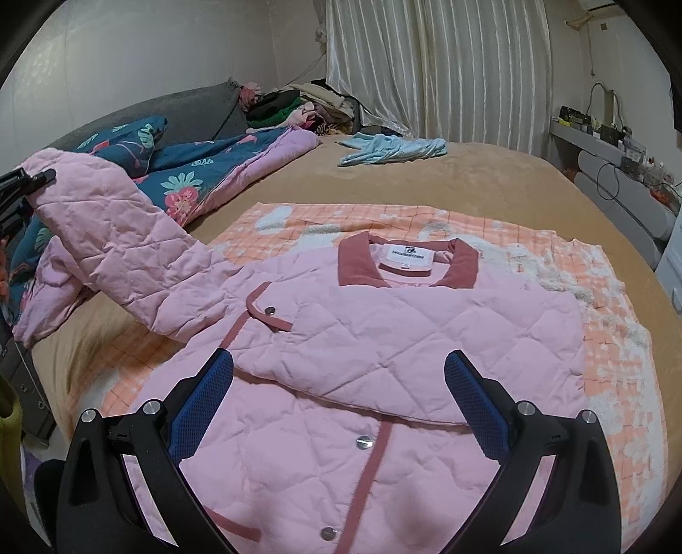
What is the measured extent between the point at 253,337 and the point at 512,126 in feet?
9.094

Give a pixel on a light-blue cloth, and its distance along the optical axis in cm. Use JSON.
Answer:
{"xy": [392, 149], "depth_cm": 92.9}

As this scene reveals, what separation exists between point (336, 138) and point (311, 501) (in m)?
1.693

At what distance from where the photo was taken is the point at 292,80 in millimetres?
2173

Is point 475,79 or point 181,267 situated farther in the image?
point 475,79

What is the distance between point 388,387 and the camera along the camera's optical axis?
0.757 feet

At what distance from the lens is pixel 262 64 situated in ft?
6.422

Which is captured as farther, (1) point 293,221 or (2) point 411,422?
(1) point 293,221

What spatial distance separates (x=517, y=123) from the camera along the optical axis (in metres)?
1.731

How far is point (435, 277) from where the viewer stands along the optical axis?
39.0cm

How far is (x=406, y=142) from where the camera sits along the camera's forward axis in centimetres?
102.6

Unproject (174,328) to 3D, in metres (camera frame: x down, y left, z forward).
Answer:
(0.068, 0.230, 0.309)

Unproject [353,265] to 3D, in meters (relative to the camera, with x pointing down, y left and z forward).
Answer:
(-0.022, -0.023, 0.405)

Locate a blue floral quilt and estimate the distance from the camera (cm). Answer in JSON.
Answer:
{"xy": [183, 179], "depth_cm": 65.6}

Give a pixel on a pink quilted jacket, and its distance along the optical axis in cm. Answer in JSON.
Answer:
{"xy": [384, 341], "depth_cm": 26.2}

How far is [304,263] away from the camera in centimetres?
43.4

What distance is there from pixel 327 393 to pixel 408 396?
7.9cm

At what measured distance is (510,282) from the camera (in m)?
0.341

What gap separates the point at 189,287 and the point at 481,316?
40.0cm

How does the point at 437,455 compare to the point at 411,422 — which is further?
the point at 411,422

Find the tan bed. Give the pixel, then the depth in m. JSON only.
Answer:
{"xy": [490, 179], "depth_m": 0.759}

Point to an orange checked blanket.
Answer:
(605,324)

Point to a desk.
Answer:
[614,162]
